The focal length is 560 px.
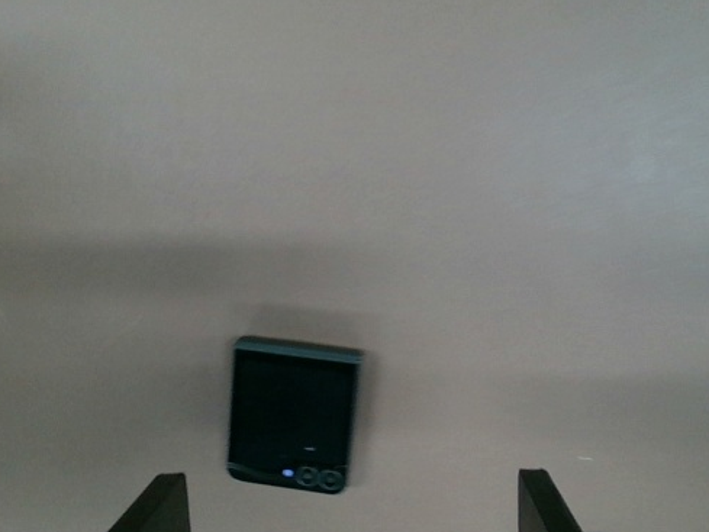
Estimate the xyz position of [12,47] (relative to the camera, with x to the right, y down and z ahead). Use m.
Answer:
(-0.193, -0.124, 0.330)

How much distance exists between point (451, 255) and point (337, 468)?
0.137 metres

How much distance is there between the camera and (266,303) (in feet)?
1.070

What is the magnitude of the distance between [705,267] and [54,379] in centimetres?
38.2

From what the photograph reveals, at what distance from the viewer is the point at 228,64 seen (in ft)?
1.032

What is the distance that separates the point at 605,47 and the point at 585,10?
2.1 cm

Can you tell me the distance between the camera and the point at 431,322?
0.314 metres

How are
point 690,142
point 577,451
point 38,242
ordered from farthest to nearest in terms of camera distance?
1. point 38,242
2. point 577,451
3. point 690,142

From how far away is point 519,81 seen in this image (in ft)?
0.964

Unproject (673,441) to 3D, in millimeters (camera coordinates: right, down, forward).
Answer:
(180, 99, 302)

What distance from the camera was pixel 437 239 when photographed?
309 millimetres

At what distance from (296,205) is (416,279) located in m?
0.079

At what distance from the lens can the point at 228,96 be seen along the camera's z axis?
0.316 m

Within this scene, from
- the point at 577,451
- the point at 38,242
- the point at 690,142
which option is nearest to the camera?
the point at 690,142

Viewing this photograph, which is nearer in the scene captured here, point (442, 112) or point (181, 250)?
point (442, 112)

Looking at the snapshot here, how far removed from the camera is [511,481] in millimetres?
318

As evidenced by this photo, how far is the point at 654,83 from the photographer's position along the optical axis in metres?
0.284

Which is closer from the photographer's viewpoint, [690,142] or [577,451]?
[690,142]

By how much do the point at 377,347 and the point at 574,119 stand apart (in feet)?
0.539

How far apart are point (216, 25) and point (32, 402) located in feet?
0.823

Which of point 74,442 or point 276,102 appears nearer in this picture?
point 276,102

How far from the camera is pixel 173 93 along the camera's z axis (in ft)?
1.051

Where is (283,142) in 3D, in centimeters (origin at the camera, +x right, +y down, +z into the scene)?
(-3.9, -6.8, 31.5)
